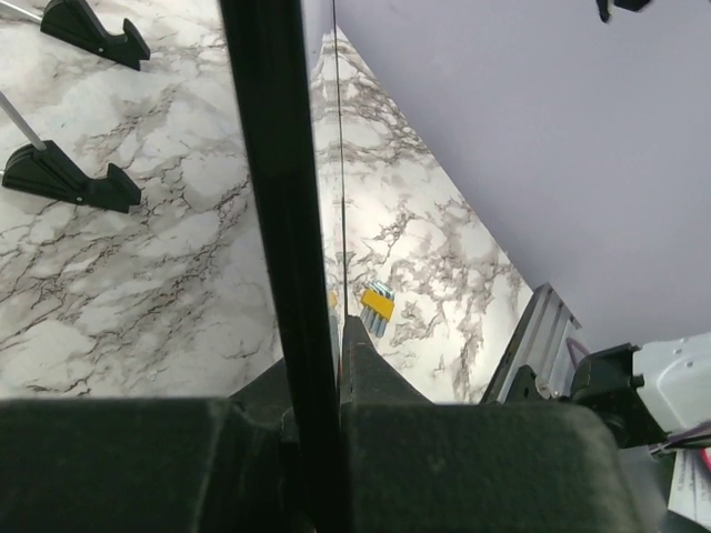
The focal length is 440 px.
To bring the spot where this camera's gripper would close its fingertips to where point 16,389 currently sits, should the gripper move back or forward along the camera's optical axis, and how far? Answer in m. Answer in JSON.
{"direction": "forward", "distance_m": 0.073}

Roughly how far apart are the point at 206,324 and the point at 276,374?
0.758 ft

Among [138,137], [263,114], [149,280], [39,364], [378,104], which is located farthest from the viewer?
[378,104]

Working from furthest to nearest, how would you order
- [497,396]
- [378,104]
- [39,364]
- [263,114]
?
[378,104] > [497,396] > [39,364] > [263,114]

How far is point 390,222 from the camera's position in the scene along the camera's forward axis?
1.666ft

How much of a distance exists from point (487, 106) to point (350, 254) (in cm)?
35.3

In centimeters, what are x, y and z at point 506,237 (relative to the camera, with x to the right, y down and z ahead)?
(23.4, -5.5, 68.8)

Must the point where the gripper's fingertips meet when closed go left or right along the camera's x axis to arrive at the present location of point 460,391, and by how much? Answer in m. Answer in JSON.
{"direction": "right", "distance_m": 0.112}

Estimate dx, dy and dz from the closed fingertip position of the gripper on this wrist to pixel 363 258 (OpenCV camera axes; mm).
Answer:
(12, -33, 300)

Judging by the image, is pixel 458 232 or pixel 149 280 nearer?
pixel 149 280

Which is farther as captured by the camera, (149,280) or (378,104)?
(378,104)

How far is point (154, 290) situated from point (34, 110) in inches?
5.90

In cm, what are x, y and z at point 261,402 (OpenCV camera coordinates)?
(-1.7, 2.3, 7.5)

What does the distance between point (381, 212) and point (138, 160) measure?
0.864ft

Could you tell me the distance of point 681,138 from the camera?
0.519 metres

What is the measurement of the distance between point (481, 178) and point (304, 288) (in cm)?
66.4

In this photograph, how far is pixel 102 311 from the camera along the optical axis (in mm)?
266

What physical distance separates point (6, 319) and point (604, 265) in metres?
0.683

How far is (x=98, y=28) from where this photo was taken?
34.0cm

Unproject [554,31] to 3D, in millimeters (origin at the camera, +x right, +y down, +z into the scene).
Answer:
(253, -309, 554)

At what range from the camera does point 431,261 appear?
1.731 feet

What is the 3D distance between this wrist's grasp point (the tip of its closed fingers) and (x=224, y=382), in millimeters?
178

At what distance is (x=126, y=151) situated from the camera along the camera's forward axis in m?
0.326

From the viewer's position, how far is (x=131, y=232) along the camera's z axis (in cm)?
30.1

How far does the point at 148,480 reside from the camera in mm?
31

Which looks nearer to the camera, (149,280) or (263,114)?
(263,114)

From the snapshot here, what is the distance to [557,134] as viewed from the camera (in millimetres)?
596
